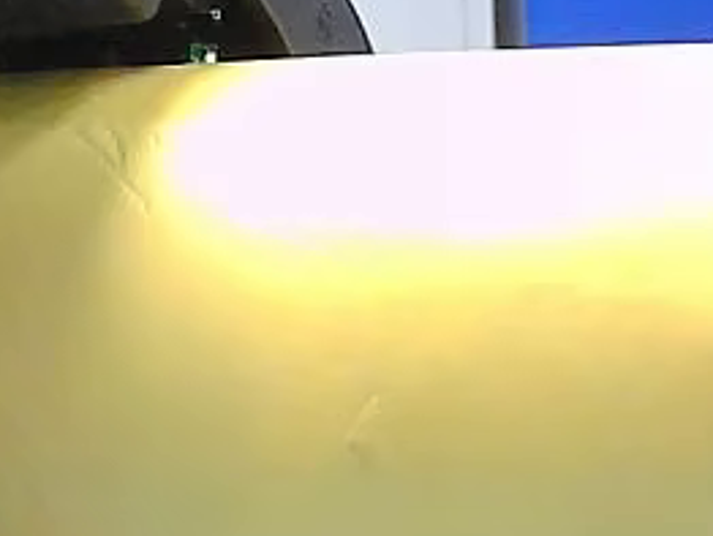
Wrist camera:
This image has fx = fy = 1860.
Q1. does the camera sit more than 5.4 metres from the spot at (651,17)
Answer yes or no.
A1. No

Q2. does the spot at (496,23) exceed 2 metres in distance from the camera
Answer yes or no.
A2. Yes

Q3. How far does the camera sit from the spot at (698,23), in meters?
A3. 2.89 metres

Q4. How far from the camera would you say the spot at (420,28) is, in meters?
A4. 2.67 metres

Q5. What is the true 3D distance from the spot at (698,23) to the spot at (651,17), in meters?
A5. 0.09 metres

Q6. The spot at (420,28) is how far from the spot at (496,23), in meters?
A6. 0.16 metres

